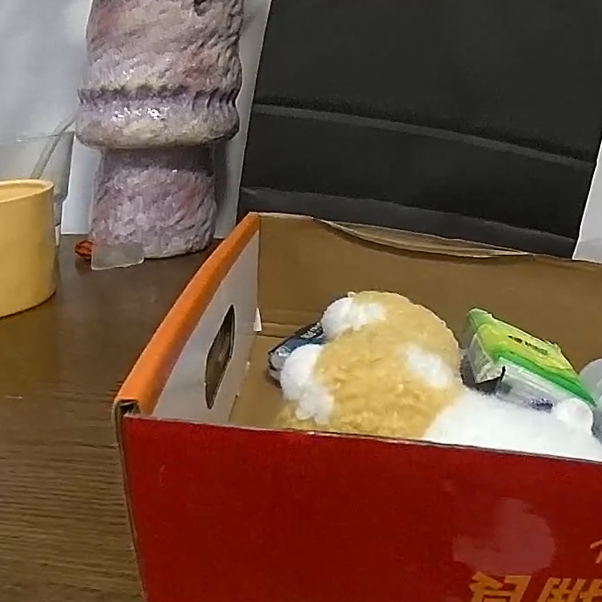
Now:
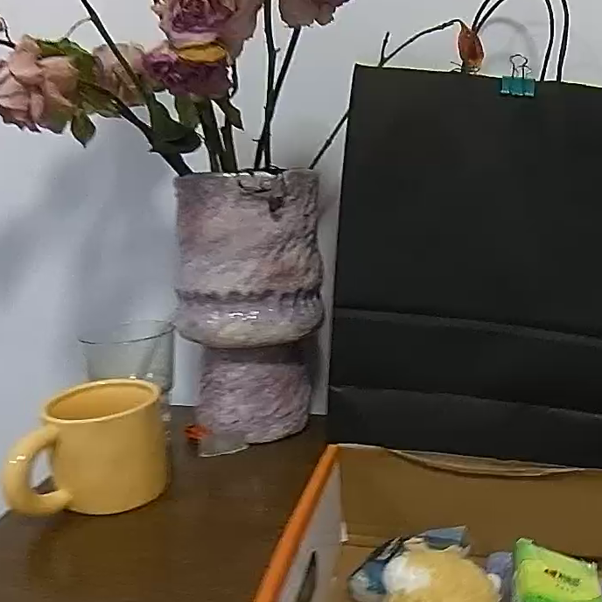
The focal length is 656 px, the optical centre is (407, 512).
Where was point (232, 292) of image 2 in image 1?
[143, 86]
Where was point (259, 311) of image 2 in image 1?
[170, 108]
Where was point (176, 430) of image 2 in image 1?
[66, 248]
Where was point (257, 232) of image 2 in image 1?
[178, 25]
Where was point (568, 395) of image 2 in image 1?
[505, 206]
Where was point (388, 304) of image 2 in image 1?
[315, 100]
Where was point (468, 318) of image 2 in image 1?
[402, 118]
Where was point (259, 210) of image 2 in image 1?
[183, 3]
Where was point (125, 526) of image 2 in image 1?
[4, 328]
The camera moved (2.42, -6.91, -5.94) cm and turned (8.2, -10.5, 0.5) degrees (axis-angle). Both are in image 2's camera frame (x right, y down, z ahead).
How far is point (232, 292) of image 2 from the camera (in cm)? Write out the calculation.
In image 1: (143, 86)
Lens distortion: too large to triangulate
Estimated depth ≈ 49.7 cm
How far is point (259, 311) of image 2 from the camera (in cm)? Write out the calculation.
In image 1: (170, 108)
Lens distortion: too large to triangulate
Estimated depth ≈ 51.2 cm
